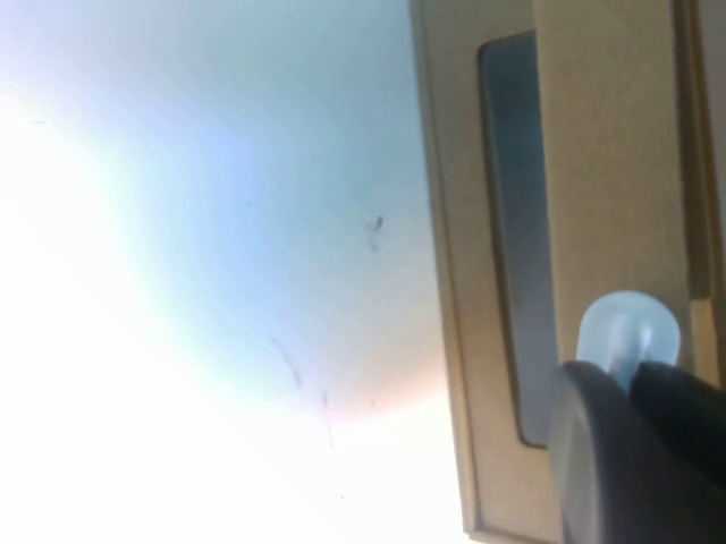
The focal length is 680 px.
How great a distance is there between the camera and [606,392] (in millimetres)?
98

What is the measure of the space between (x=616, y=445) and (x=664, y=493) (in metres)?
0.01

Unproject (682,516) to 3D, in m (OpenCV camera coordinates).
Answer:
(0.029, 0.021, 0.061)

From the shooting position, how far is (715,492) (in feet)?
0.23

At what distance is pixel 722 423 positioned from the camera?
94 millimetres

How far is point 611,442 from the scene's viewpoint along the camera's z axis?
8.1 cm

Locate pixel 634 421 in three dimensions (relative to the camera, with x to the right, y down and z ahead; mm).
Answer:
(36, 18, 89)

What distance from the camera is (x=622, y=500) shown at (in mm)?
66

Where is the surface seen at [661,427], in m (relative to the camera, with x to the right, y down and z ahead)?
(0.048, 0.023, 0.107)

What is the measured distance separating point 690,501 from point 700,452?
1.45 inches

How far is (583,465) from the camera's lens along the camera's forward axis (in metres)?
0.07

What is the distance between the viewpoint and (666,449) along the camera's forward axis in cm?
8.1

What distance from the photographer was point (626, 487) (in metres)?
0.07

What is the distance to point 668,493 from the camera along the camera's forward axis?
0.220 feet
